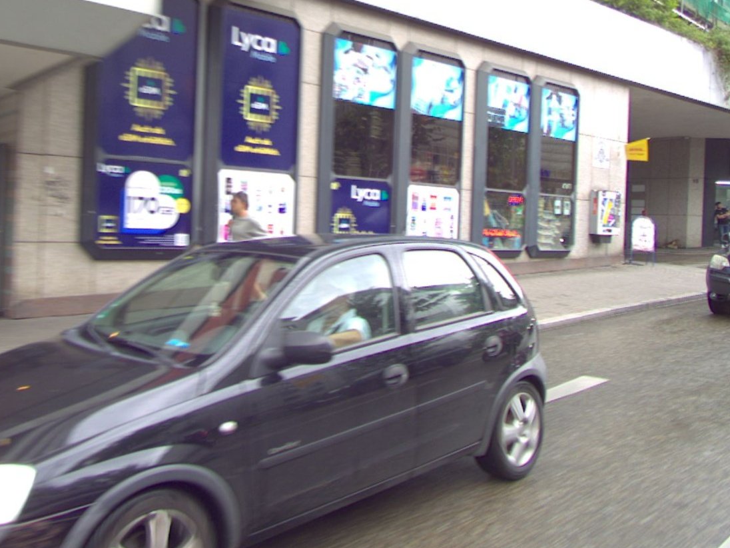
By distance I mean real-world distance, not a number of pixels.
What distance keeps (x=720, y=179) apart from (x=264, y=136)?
23.5 m

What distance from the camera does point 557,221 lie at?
1572cm

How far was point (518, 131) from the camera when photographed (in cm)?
1502

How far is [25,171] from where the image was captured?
783cm

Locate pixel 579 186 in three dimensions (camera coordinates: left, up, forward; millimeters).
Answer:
(-4872, 1982, 16093)

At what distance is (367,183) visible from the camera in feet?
38.3

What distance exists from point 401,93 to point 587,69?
627 cm

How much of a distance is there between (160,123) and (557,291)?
778cm

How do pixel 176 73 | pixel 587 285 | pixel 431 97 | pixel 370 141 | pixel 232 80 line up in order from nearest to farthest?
pixel 176 73 → pixel 232 80 → pixel 370 141 → pixel 431 97 → pixel 587 285

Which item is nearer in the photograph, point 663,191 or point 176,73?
point 176,73

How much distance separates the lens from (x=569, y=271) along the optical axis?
15.6 meters

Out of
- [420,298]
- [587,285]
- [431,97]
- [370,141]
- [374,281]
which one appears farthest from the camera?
[587,285]

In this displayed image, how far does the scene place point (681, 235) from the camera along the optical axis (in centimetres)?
2839

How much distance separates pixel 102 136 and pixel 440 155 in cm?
735

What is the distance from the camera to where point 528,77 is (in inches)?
576

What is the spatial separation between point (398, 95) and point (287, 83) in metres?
2.45

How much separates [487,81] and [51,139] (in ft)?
29.0

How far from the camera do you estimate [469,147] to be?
44.8 feet

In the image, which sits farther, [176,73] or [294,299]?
[176,73]

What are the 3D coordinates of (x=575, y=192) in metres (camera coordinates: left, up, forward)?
(-4.73, 1.83, 15.96)

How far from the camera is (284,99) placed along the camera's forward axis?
1029cm

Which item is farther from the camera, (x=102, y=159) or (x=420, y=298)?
(x=102, y=159)

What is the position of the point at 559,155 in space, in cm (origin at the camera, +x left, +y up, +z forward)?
(-454, 275, 1643)
